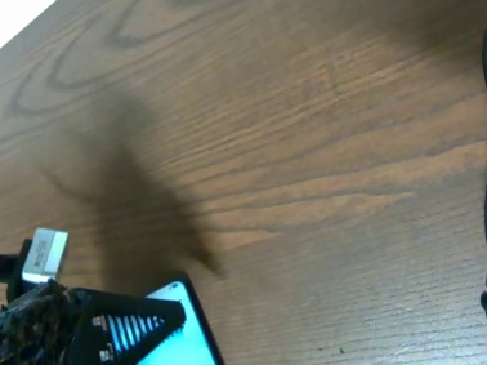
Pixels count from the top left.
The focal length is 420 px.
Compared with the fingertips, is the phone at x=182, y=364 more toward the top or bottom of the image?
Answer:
Bottom.
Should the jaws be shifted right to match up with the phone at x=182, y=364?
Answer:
Nope.
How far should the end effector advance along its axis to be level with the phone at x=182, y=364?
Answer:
16.6 cm.
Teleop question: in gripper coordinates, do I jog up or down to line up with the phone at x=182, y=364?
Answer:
Down.
